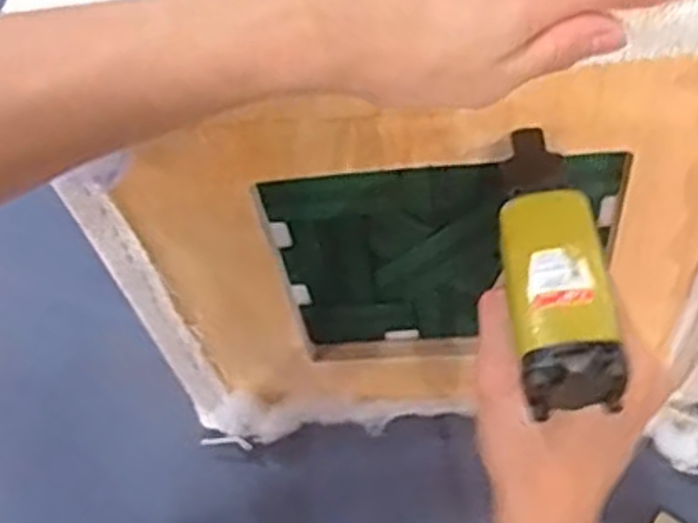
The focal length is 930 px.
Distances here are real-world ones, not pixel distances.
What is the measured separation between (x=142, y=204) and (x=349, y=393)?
26.7 cm

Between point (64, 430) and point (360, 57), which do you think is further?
point (64, 430)

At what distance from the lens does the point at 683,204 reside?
0.511 m

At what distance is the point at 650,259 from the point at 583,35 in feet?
0.733

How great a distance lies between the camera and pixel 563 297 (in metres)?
0.379

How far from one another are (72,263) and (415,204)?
0.434m

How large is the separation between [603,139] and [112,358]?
55.9cm

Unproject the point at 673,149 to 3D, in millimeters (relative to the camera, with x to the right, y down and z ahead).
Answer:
(170, -59, 471)

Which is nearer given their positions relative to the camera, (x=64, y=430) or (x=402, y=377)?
(x=402, y=377)

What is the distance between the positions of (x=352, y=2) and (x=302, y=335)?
349mm

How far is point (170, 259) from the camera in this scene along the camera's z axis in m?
0.557

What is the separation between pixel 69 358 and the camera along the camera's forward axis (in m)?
0.866

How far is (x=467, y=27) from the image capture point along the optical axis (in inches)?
14.09

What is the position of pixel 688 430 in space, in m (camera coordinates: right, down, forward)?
(0.266, 0.132, 0.712)

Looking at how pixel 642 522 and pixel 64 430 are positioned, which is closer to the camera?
pixel 642 522

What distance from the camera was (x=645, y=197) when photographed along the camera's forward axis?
50.7cm

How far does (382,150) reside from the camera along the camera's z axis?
1.552 ft

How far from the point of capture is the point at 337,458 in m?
0.747

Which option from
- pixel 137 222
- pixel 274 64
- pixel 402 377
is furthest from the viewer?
pixel 402 377

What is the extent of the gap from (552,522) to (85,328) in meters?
0.563

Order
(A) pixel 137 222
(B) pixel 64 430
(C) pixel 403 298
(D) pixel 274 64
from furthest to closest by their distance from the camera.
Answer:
(B) pixel 64 430, (C) pixel 403 298, (A) pixel 137 222, (D) pixel 274 64

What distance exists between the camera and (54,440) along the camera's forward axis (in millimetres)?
860

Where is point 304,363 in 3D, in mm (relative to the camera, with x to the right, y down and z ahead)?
(-32, 75, 686)
